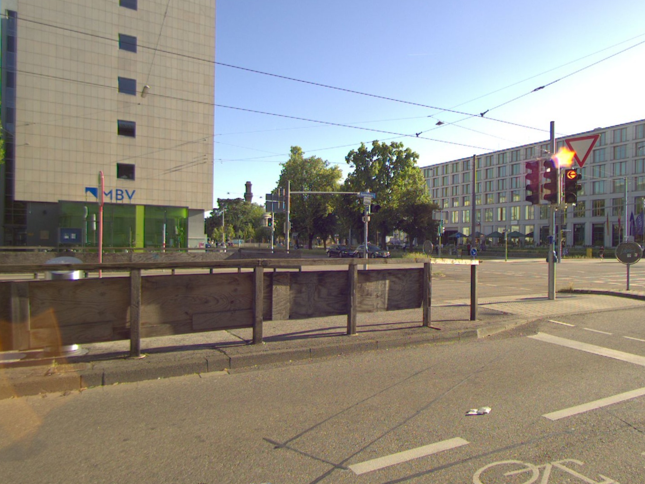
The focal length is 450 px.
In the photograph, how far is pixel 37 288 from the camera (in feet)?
15.8

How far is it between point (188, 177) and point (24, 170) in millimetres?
11421

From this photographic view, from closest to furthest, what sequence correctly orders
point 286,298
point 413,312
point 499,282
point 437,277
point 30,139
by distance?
point 286,298 < point 413,312 < point 499,282 < point 437,277 < point 30,139

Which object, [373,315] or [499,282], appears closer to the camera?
[373,315]

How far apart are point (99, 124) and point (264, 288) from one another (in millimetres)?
35542

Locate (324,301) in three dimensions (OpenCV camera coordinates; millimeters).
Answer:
(32, 814, 6349)

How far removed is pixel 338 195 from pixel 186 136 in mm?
33312

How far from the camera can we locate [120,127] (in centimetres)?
4106

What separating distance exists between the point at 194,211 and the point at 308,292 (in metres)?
35.2

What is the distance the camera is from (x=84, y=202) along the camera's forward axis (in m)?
31.6

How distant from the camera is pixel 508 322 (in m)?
7.76

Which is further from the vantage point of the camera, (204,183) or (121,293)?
(204,183)

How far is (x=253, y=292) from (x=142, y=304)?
4.22ft

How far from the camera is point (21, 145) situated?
111 feet

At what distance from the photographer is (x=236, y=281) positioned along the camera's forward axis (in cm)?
575

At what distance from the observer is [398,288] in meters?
6.93

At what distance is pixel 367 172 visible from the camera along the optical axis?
206 ft

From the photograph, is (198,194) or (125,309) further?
(198,194)

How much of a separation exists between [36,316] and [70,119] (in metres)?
35.6

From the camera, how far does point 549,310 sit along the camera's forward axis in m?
8.91

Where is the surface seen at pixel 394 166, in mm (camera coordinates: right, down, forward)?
(10863, -10888, 66296)

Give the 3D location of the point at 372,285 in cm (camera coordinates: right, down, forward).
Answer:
(76, 63, 670)

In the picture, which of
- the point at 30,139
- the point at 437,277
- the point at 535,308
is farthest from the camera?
the point at 30,139
